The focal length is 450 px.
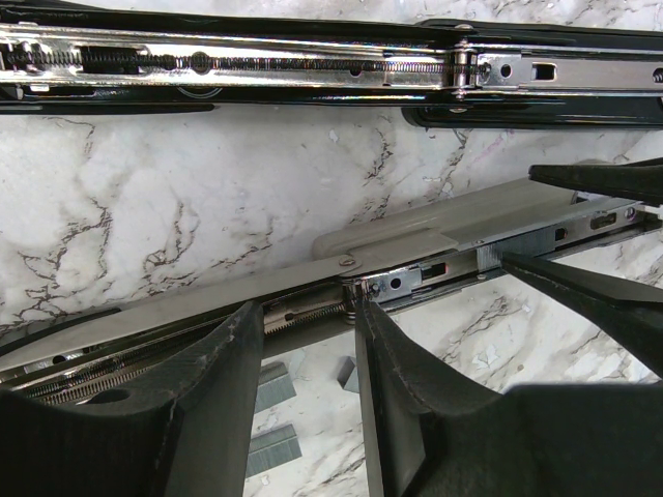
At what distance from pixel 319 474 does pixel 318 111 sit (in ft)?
0.542

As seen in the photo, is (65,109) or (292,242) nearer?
(65,109)

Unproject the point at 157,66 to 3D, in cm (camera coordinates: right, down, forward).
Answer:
(-4.6, -4.8, 11.8)

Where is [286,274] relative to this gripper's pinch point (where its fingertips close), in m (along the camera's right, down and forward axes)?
(-0.009, -0.011, 0.007)

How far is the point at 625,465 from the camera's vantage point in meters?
0.031

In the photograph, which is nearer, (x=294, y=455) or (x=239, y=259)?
(x=239, y=259)

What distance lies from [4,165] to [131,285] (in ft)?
0.172

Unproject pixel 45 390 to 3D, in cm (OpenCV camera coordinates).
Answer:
(-8.3, 4.1, 12.9)

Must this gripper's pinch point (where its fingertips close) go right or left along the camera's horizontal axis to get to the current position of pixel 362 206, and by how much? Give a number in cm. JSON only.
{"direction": "right", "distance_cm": 1.9}

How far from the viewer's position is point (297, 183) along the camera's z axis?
0.544ft

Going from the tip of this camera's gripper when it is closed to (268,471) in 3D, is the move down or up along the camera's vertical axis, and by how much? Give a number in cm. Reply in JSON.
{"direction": "down", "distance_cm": 8.1}

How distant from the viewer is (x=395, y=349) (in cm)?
9.9

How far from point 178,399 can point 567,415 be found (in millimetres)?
55

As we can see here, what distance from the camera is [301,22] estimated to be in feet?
0.413

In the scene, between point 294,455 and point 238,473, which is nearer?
point 238,473

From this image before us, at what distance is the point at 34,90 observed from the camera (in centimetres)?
11.0

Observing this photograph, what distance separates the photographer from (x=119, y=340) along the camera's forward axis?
0.437 ft

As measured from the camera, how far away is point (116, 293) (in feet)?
0.512

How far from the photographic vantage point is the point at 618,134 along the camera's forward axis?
8.23 inches

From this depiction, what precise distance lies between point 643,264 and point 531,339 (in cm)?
7.8

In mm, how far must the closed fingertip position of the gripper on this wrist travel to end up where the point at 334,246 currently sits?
32

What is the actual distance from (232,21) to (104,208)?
0.073 m

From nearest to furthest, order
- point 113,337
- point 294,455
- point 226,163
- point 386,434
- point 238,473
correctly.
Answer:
1. point 386,434
2. point 238,473
3. point 113,337
4. point 226,163
5. point 294,455

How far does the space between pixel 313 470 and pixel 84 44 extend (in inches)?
7.55

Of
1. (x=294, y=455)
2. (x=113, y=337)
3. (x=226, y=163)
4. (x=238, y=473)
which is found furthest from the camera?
(x=294, y=455)

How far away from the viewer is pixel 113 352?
0.438 ft

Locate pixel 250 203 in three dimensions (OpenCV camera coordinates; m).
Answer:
(-0.029, -0.016, 0.162)
